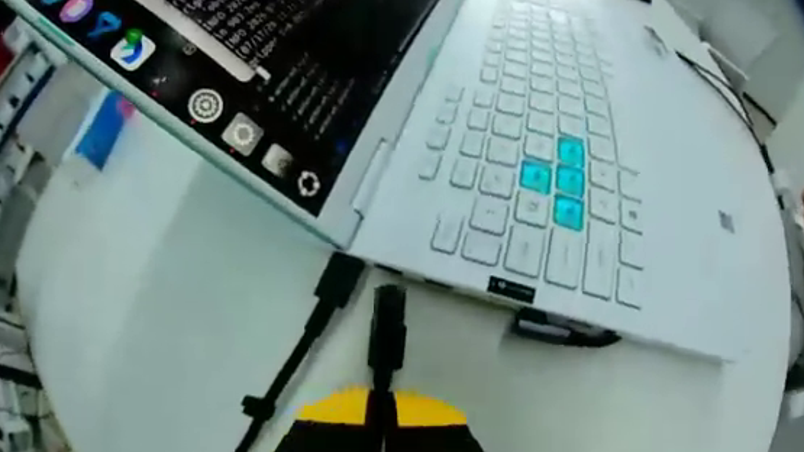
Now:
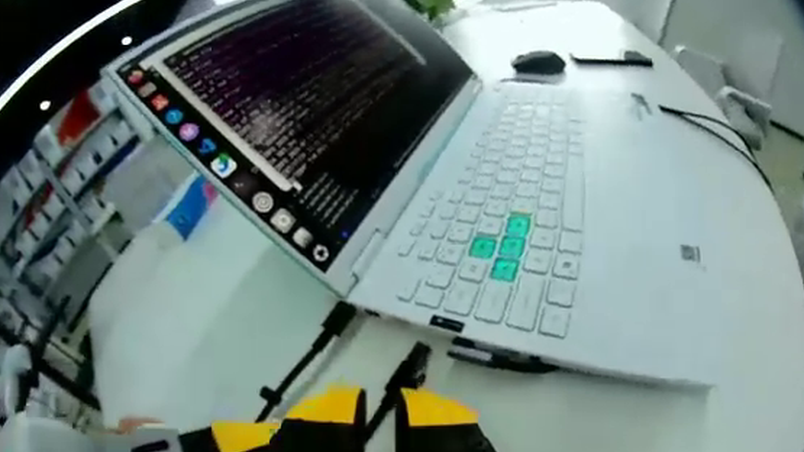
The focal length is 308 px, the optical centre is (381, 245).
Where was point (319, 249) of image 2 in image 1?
[305, 178]
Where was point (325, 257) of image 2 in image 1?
[315, 189]
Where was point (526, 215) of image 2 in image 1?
[577, 139]
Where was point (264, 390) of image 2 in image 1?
[248, 400]
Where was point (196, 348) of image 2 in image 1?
[133, 323]
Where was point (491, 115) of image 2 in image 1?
[496, 8]
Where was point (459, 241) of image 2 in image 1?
[504, 163]
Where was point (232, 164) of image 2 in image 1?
[148, 46]
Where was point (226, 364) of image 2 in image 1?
[177, 347]
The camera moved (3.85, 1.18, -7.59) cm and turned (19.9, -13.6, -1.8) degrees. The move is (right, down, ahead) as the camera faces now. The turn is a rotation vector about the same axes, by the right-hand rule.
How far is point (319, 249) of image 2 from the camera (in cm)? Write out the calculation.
Same point in image 1: (305, 178)
Lens distortion: small
With the camera's turn undone = (305, 178) rotated by (-19.9, 13.6, 1.8) degrees = (381, 286)
Parallax in x = 381 - 319 = 62 px
Pixels from centre = 381 - 381 = 0 px
Depth = (focal length * move right - pixels from centre * move ahead) / parallax = (308 * 3.85 - 0 * (-7.59)) / 62 = (1185.8 - 0) / 62 = 1185.8 / 62 = 19.1 cm
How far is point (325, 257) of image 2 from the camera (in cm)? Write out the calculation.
Same point in image 1: (315, 189)
Lens distortion: small
With the camera's turn undone = (315, 189) rotated by (-19.9, 13.6, 1.8) degrees = (390, 297)
Parallax in x = 390 - 325 = 65 px
Pixels from centre = 390 - 381 = 9 px
Depth = (focal length * move right - pixels from centre * move ahead) / parallax = (308 * 3.85 - 9 * (-7.59)) / 65 = (1185.8 - (-68.31)) / 65 = 1254.11 / 65 = 19.3 cm
